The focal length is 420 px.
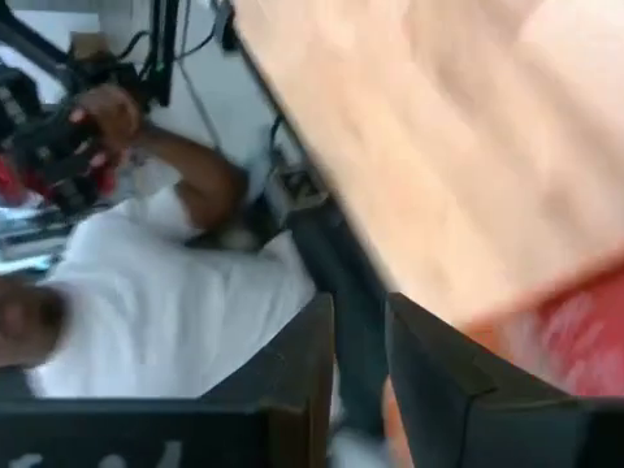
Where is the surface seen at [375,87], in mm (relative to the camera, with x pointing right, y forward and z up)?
(49, 323, 113)

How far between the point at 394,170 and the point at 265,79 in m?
0.22

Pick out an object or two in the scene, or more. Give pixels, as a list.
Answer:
- white shirt (170,299)

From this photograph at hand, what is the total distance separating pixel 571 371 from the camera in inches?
6.49

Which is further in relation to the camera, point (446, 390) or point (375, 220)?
point (375, 220)

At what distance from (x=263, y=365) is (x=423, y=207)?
0.26m

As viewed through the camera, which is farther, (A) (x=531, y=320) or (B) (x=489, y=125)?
(B) (x=489, y=125)

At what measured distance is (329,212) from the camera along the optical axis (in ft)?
1.30

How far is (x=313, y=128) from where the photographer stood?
40.6 centimetres

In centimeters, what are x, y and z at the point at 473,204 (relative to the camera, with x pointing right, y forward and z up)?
(10.6, 27.0, 1.9)

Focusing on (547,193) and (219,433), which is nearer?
(219,433)

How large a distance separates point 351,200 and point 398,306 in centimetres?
28.9

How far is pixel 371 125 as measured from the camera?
33.7 centimetres

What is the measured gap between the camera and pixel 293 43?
40.3 centimetres

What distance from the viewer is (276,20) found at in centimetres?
42.0

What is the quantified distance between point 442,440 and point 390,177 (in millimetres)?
276

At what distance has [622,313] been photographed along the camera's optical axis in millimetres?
148

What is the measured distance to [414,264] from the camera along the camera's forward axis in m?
0.33
